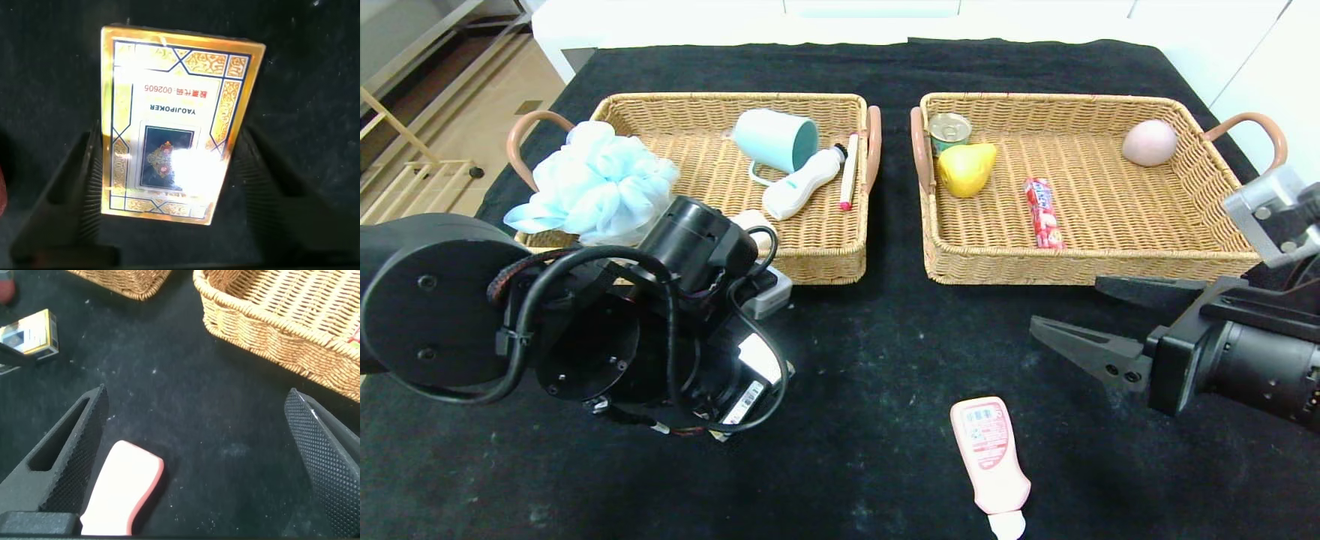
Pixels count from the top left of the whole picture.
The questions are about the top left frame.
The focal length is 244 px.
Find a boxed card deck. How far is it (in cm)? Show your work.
Location: (169, 123)
Edge pixels: (101, 118), (238, 133)
Size in the image = sqrt((238 - 101)^2 + (133 - 118)^2) = 138 px
Actual size: about 6.2 cm
Depth = focal length * actual size / size in the image = 244 * 6.2 / 138 = 11.0 cm
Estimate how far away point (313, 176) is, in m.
0.13
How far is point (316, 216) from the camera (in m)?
0.07
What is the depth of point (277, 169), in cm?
9.1
